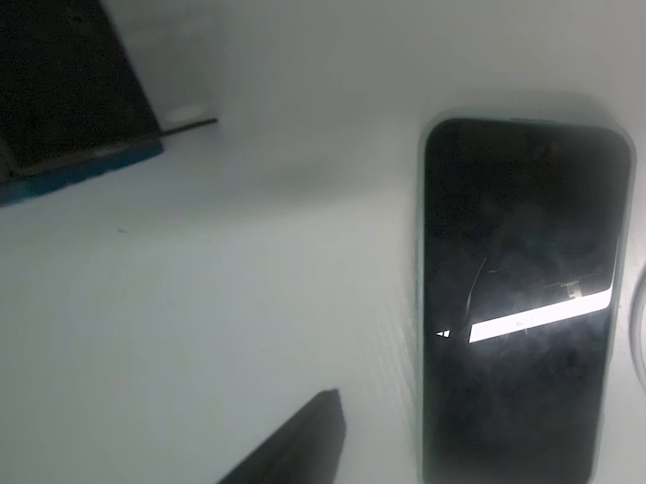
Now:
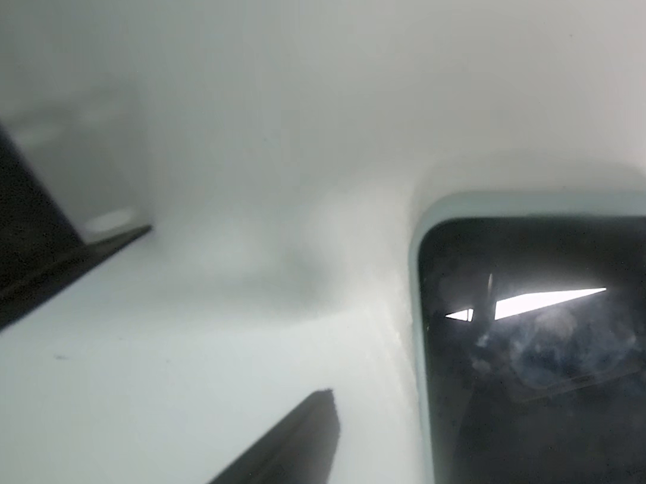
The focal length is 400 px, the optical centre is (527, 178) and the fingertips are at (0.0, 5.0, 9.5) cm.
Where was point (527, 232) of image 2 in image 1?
[509, 134]
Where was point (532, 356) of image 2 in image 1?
[509, 243]
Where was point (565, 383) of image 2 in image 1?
[535, 269]
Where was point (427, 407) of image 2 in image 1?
[422, 293]
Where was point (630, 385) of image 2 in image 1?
[585, 275]
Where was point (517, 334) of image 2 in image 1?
[498, 223]
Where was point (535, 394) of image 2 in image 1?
[509, 279]
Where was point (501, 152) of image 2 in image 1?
[491, 78]
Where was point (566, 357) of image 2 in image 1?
[536, 244]
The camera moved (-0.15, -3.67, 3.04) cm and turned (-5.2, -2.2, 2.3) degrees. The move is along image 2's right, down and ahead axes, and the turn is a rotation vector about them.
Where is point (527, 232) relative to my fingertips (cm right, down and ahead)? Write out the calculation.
Same point in image 1: (509, 134)
Lens distortion: small
With the camera's turn undone = (509, 134) rotated by (5.2, 2.2, -2.3) degrees = (522, 97)
Shift in y = 97 - 232 = -135 px
Pixels from centre = 97 - 178 = -81 px
Depth = (focal length * move down - pixels from centre * move ahead) / shift = (400 * (-3.67) - (-81) * 3.04) / (-135) = (-1468 - (-246.24)) / (-135) = -1221.76 / (-135) = 9.1 cm
Right of the camera = (x - centre x) * depth / focal length = (527 - 527) * 9.1 / 400 = 0.0 cm
Down from the camera = (y - centre y) * depth / focal length = (232 - 178) * 9.1 / 400 = 1.2 cm
From the fingertips = (right, down, depth) - fingertips = (0.0, 1.2, 9.1) - (0.0, 5.0, 9.5) = (0.0, -3.8, -0.4) cm
If I closed now, would that point be between the fingertips? no
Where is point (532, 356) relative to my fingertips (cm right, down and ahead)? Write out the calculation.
Same point in image 1: (509, 243)
Lens distortion: small
With the camera's turn undone = (509, 243) rotated by (5.2, 2.2, -2.3) degrees = (526, 206)
Shift in y = 206 - 356 = -150 px
Pixels from centre = 206 - 178 = 28 px
Depth = (focal length * move down - pixels from centre * move ahead) / shift = (400 * (-3.67) - 28 * 3.04) / (-150) = (-1468 - 85.12) / (-150) = -1553.12 / (-150) = 10.4 cm
Right of the camera: about 0.1 cm
Down from the camera: about 4.3 cm
From the fingertips = (right, down, depth) - fingertips = (0.1, 4.3, 10.4) - (0.0, 5.0, 9.5) = (0.1, -0.7, 0.9) cm
If I closed now, would that point be between the fingertips? maybe
